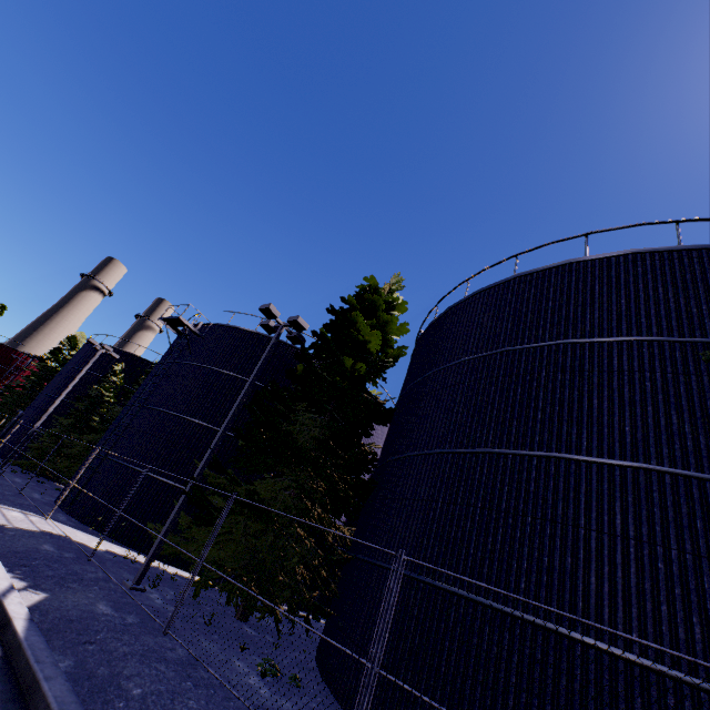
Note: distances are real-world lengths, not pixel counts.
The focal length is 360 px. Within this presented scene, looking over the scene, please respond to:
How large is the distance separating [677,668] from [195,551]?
37.5 ft

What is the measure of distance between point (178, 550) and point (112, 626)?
4.33m

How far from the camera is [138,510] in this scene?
1648 cm

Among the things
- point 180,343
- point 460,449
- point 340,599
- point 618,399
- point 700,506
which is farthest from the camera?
point 180,343

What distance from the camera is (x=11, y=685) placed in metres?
4.50

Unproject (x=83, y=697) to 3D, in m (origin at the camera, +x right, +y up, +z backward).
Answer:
(-3.93, -4.96, -5.14)

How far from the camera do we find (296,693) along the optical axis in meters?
7.71

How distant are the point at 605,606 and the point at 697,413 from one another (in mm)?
4098

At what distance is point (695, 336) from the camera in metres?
7.81

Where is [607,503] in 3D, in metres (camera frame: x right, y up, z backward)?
(4.77, -2.80, -6.71)

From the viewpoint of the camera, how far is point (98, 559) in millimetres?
11664

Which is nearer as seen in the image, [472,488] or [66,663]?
[66,663]

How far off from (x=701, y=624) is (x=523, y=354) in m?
6.00

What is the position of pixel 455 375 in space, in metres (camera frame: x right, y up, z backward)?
(3.17, -0.65, -11.21)

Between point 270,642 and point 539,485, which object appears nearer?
point 539,485

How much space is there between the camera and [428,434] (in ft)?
35.2

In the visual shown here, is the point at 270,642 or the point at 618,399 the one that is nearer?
the point at 618,399

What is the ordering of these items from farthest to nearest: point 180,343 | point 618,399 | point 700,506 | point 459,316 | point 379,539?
point 180,343 → point 459,316 → point 379,539 → point 618,399 → point 700,506

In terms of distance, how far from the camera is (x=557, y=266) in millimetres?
10797

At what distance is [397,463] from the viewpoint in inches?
452

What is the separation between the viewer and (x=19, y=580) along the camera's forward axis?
836 cm

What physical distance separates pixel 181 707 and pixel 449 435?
300 inches

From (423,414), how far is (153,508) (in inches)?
536
